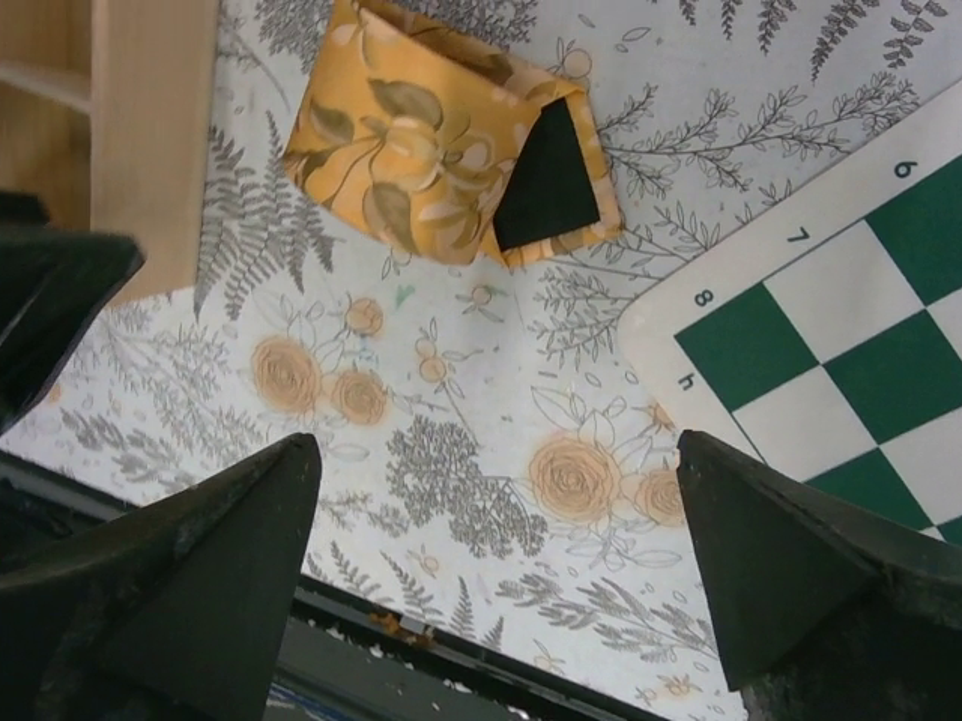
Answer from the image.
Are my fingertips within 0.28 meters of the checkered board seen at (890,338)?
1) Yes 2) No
1) Yes
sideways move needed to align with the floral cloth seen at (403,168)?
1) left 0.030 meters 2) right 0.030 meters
1) left 0.030 meters
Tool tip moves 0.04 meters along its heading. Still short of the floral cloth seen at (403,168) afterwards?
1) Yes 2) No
1) Yes
